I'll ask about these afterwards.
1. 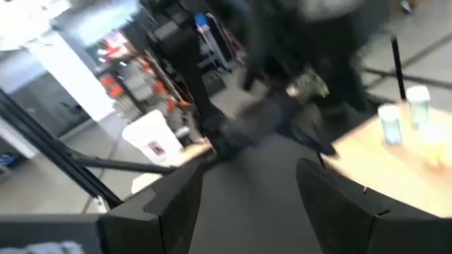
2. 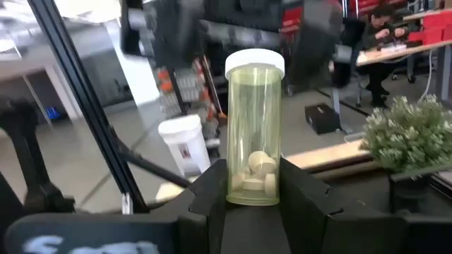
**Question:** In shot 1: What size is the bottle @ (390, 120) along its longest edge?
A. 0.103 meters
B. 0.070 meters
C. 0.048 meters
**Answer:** B.

